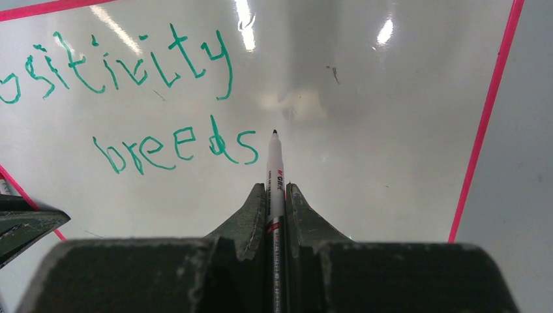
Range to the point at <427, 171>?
I'd estimate 233 mm.
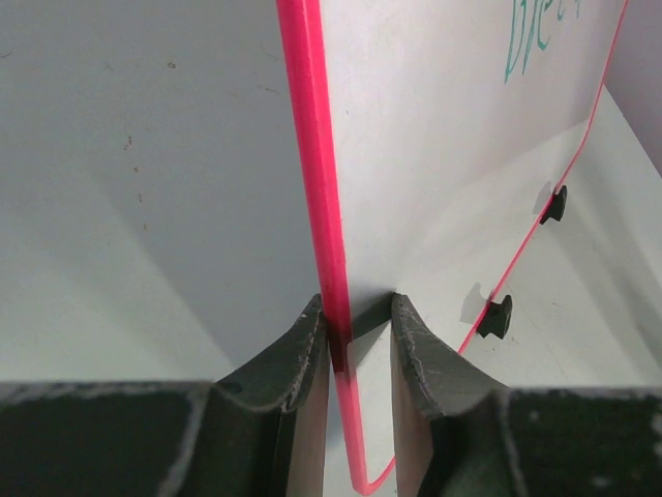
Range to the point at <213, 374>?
I'd estimate 215 mm.
